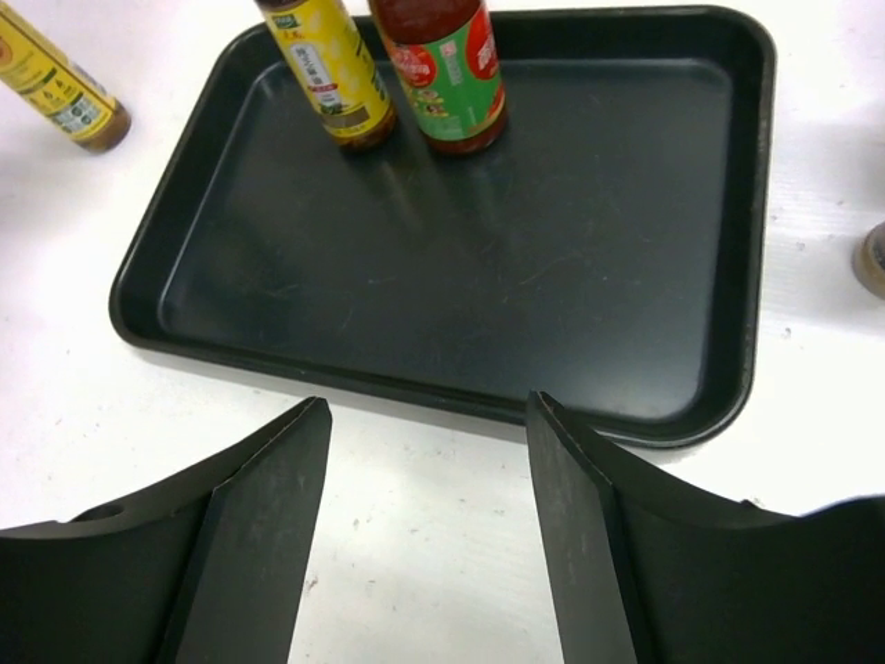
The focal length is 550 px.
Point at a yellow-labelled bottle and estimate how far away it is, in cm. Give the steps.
Pixel: (329, 76)
Endpoints: (297, 82), (365, 45)
Size in pixels = √((365 − 297)² + (82 − 45)²) = 77 px
Physical size ≈ 4.2 cm
Depth = focal length × physical size / size in pixels = 550 × 4.2 / 77 = 30.0 cm
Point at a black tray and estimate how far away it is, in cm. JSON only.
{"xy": [719, 277], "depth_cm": 25.7}
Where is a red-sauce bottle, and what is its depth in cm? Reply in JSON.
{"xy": [445, 76], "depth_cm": 26.4}
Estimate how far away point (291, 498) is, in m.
0.112
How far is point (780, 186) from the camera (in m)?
0.268
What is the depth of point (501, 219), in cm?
29.9
